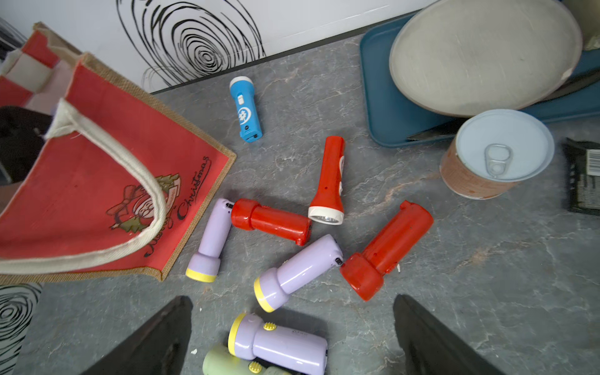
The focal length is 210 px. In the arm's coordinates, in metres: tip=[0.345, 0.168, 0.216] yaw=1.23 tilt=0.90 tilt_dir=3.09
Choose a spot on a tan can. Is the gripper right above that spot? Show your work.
Tan can: pixel (497, 156)
Spot straight below the gripper: (346, 288)
Gap right in the image ≈ 0.165 m
Gap up in the image ≈ 0.119 m
Image right, in the arm's axes = (cos(yaw), sin(yaw)) = (cos(1.23), sin(1.23)) = (0.334, 0.942)
Image up, in the arm's axes = (-sin(yaw), cos(yaw)) = (-0.942, 0.334)
Move = gap right * image right + gap up * image up = 0.165 * (0.334, 0.942) + 0.119 * (-0.942, 0.334) = (-0.057, 0.195) m
New position = tip + move = (0.345, 0.168) + (-0.057, 0.195) = (0.288, 0.363) m
Length of the move = sqrt((-0.057)^2 + 0.195^2) = 0.203 m
Lined up (within 0.02 m)? 0.203 >= 0.02, so no
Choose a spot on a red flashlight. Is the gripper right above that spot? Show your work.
Red flashlight: pixel (386, 250)
Spot straight below the gripper: (346, 288)
Gap right in the image ≈ 0.052 m
Gap up in the image ≈ 0.040 m
Image right, in the arm's axes = (cos(yaw), sin(yaw)) = (cos(1.23), sin(1.23)) = (0.334, 0.942)
Image up, in the arm's axes = (-sin(yaw), cos(yaw)) = (-0.942, 0.334)
Move = gap right * image right + gap up * image up = 0.052 * (0.334, 0.942) + 0.040 * (-0.942, 0.334) = (-0.020, 0.062) m
New position = tip + move = (0.345, 0.168) + (-0.020, 0.062) = (0.325, 0.230) m
Length of the move = sqrt((-0.020)^2 + 0.062^2) = 0.065 m
Lined up (within 0.02 m)? 0.065 >= 0.02, so no
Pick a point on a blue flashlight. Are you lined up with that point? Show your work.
Blue flashlight: pixel (244, 109)
Spot straight below the gripper: (346, 288)
Gap right in the image ≈ -0.157 m
Gap up in the image ≈ 0.281 m
Image right, in the arm's axes = (cos(yaw), sin(yaw)) = (cos(1.23), sin(1.23)) = (0.334, 0.942)
Image up, in the arm's axes = (-sin(yaw), cos(yaw)) = (-0.942, 0.334)
Move = gap right * image right + gap up * image up = -0.157 * (0.334, 0.942) + 0.281 * (-0.942, 0.334) = (-0.317, -0.054) m
New position = tip + move = (0.345, 0.168) + (-0.317, -0.054) = (0.028, 0.114) m
Length of the move = sqrt((-0.317)^2 + (-0.054)^2) = 0.322 m
Lined up (within 0.02 m)? 0.322 >= 0.02, so no
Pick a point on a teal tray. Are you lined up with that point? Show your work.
Teal tray: pixel (382, 107)
Spot straight below the gripper: (346, 288)
Gap right in the image ≈ 0.077 m
Gap up in the image ≈ 0.243 m
Image right, in the arm's axes = (cos(yaw), sin(yaw)) = (cos(1.23), sin(1.23)) = (0.334, 0.942)
Image up, in the arm's axes = (-sin(yaw), cos(yaw)) = (-0.942, 0.334)
Move = gap right * image right + gap up * image up = 0.077 * (0.334, 0.942) + 0.243 * (-0.942, 0.334) = (-0.203, 0.154) m
New position = tip + move = (0.345, 0.168) + (-0.203, 0.154) = (0.142, 0.322) m
Length of the move = sqrt((-0.203)^2 + 0.154^2) = 0.255 m
Lined up (within 0.02 m)? 0.255 >= 0.02, so no
